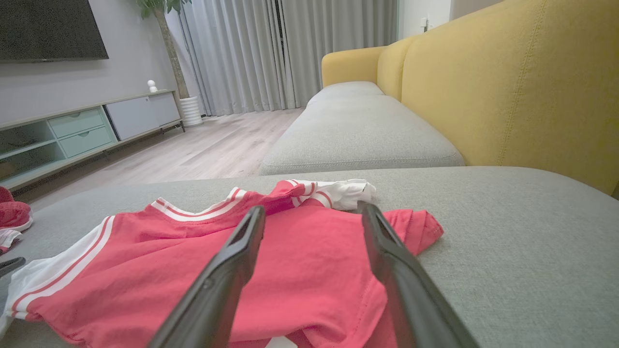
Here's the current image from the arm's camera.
How much farther off is pixel (x=312, y=43) than pixel (x=538, y=232)? Don't use digits.
three hundred one centimetres
I want to know how far pixel (x=312, y=43) is from pixel (x=516, y=142). Don't use digits.
three hundred forty centimetres
Estimate the real-world distance between pixel (x=128, y=172) and pixel (x=377, y=294). Don't use digits.
two hundred seventeen centimetres
